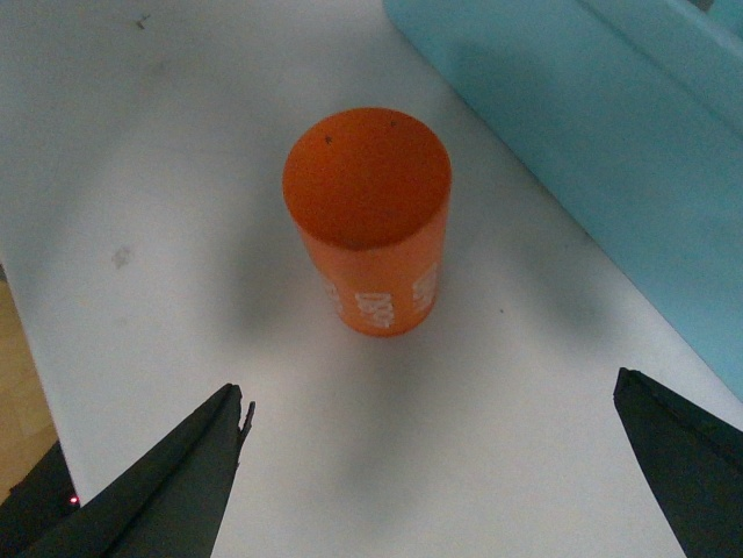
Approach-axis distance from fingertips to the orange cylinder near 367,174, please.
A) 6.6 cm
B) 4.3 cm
B

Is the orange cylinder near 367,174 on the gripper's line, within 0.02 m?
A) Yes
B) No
B

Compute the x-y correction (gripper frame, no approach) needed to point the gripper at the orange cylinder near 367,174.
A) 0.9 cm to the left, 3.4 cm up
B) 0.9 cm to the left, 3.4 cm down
A

